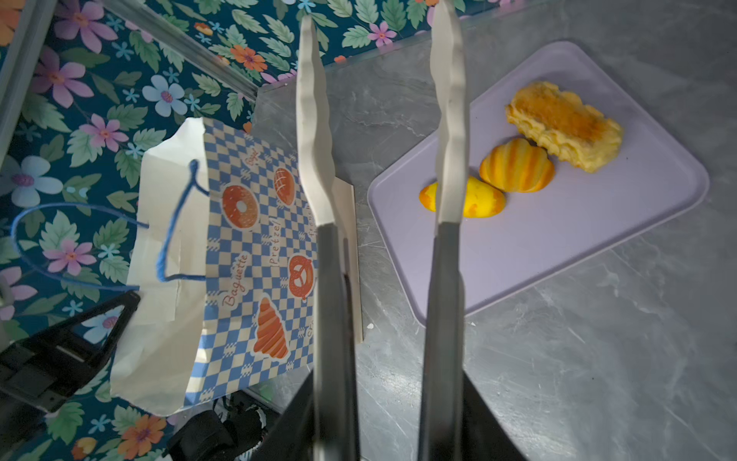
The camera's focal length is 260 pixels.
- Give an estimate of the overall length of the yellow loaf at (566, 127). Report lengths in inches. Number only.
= 6
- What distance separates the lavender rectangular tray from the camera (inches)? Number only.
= 14
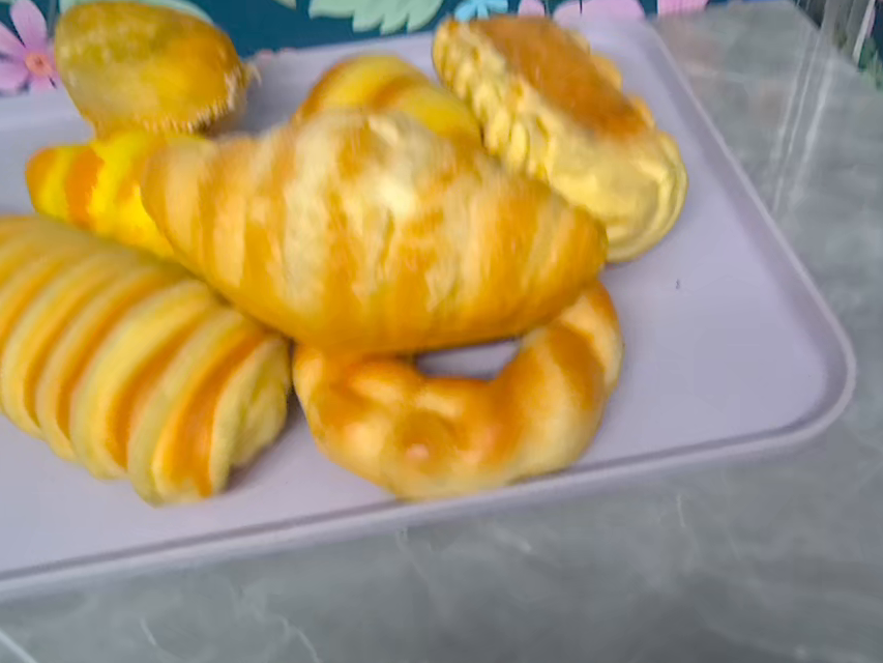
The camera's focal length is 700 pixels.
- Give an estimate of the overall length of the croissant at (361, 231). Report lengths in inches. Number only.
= 5
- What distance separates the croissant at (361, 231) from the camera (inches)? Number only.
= 7
